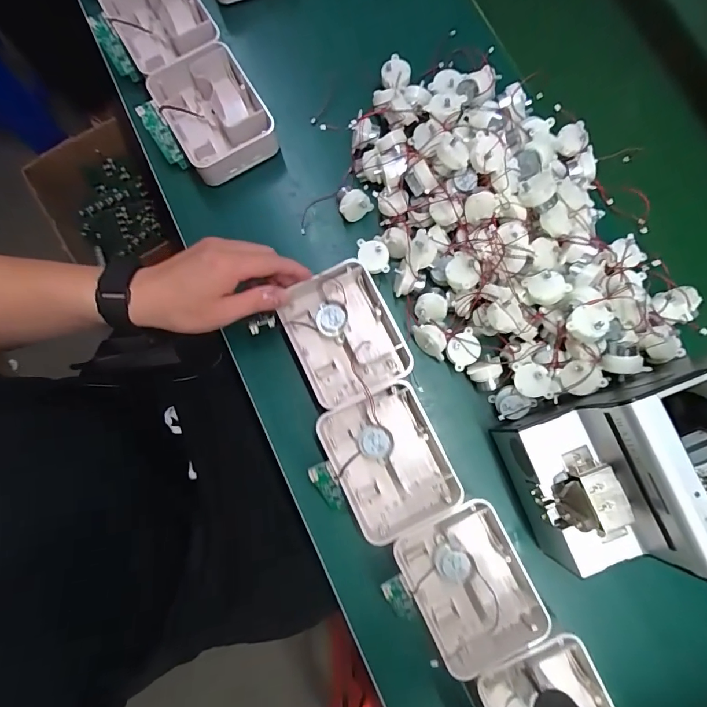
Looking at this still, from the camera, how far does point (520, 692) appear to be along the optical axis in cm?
37.2

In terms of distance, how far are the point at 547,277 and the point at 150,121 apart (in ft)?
1.46

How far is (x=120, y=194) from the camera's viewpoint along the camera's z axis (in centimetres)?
103.4

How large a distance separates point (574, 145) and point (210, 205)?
1.346 ft

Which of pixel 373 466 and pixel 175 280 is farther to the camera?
pixel 373 466

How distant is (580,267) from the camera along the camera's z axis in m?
0.41

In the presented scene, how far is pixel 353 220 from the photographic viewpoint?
0.47m

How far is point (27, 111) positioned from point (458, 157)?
4.352 feet

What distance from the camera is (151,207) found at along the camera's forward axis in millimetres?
1071

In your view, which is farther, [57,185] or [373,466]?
[57,185]

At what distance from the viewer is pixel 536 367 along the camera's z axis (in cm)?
40.0

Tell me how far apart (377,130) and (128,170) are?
2.737ft

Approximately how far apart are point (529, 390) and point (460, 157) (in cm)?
23.6

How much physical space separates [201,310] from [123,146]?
89.5 cm

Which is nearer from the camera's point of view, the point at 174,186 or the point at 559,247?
the point at 559,247

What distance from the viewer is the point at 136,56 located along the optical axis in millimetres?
501

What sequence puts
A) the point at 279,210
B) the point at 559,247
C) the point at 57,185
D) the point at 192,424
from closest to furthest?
the point at 559,247 < the point at 279,210 < the point at 192,424 < the point at 57,185

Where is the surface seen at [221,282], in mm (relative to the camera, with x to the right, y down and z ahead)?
(-112, -61, 360)

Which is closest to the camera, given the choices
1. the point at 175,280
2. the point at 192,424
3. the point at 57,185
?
the point at 175,280

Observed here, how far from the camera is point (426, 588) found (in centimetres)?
39.9

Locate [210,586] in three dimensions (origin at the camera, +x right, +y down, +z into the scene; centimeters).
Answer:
(-15.7, 25.6, 46.6)

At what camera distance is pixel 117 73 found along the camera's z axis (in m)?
0.48

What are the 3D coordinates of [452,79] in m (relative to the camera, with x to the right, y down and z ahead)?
(0.108, -0.300, 0.466)
